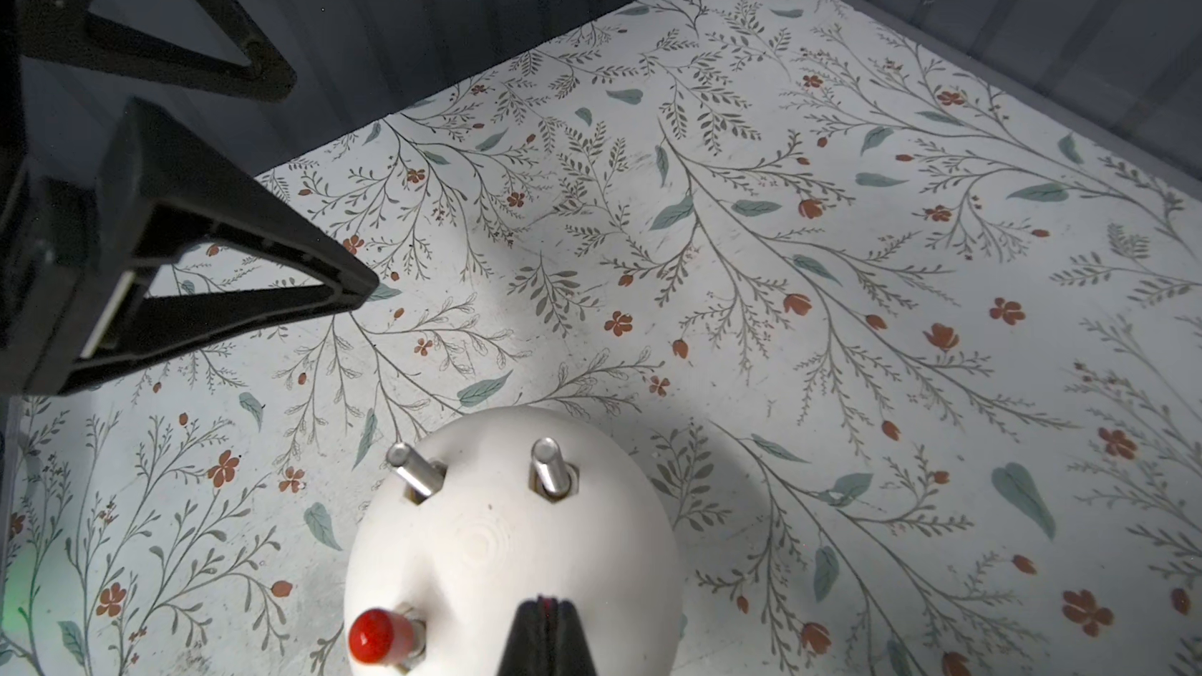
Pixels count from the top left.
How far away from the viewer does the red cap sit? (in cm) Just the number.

11

